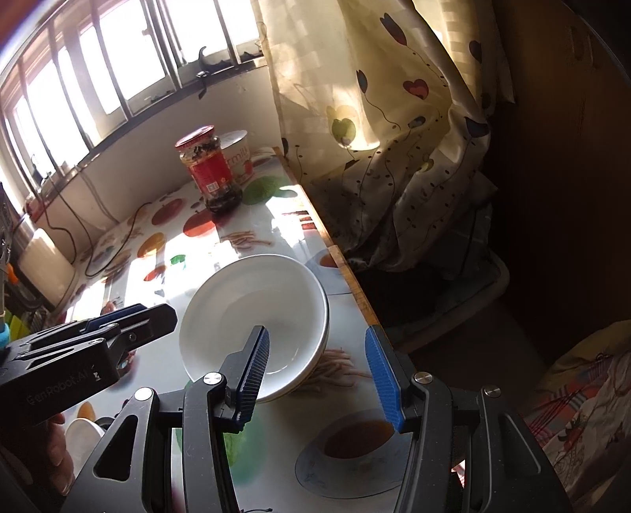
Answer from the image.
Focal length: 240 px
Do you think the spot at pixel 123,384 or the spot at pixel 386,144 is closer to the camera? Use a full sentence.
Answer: Looking at the spot at pixel 123,384 and the spot at pixel 386,144, what sits nearer the lens is the spot at pixel 123,384.
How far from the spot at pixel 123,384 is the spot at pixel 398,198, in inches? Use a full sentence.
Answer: The segment joining the spot at pixel 398,198 and the spot at pixel 123,384 has a length of 19.6 in.
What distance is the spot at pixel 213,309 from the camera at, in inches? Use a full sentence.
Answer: The spot at pixel 213,309 lies at roughly 6.9 in from the camera.
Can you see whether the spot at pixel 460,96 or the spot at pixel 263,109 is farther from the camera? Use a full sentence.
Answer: Of the spot at pixel 460,96 and the spot at pixel 263,109, the one with the larger depth is the spot at pixel 263,109.
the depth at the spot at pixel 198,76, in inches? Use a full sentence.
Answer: The range from the camera to the spot at pixel 198,76 is 14.5 in.
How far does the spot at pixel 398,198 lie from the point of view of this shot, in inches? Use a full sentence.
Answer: The distance from the camera to the spot at pixel 398,198 is 15.7 in.
